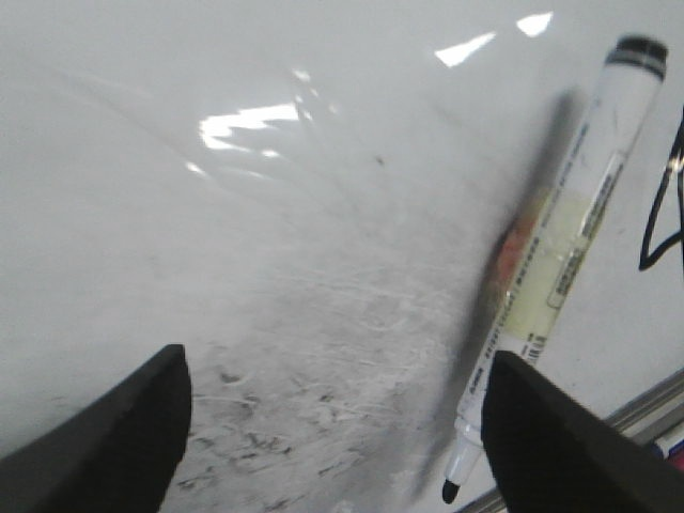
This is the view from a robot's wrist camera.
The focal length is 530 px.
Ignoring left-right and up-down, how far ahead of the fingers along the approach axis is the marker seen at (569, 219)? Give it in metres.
0.044

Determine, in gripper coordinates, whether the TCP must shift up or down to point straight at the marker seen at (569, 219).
up

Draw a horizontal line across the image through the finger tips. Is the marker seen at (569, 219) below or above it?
above

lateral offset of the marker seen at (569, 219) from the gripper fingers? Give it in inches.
right: 2.6

